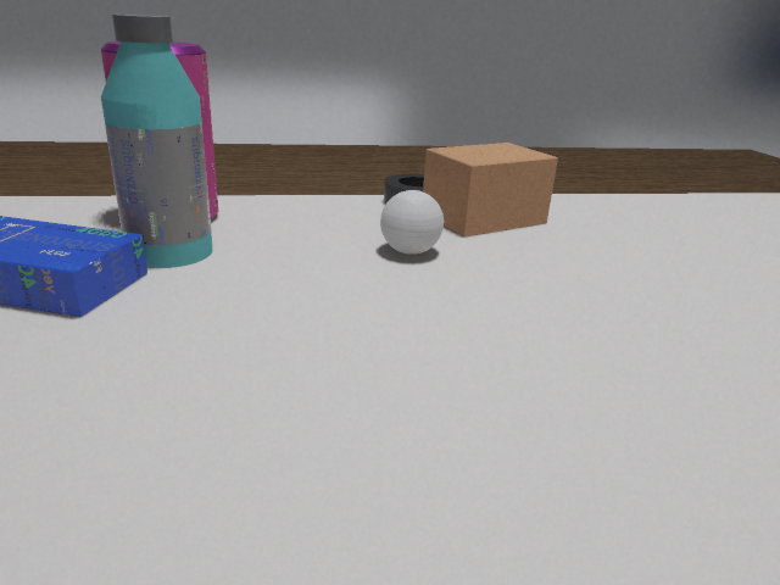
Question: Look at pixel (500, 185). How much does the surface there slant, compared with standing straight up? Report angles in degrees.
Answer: 0

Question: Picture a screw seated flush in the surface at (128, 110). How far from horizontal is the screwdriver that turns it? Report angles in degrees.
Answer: 0

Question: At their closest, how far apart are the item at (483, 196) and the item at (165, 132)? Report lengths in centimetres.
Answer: 17.2

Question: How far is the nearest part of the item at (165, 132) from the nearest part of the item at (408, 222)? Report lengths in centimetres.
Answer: 11.1

